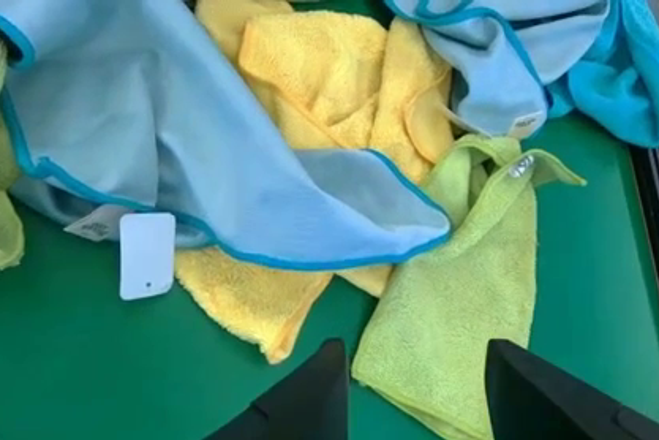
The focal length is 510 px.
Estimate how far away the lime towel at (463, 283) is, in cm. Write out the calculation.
True span: about 23.2 cm
Edges: (417, 418), (514, 140)
Span in pixels = sqrt((514 - 417)^2 + (418 - 140)^2) = 294 px
Distance = focal length * true span / span in pixels = 510 * 23.2 / 294 = 40.2 cm
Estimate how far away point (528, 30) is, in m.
0.450
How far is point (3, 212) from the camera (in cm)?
26.4
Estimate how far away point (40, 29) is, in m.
0.259
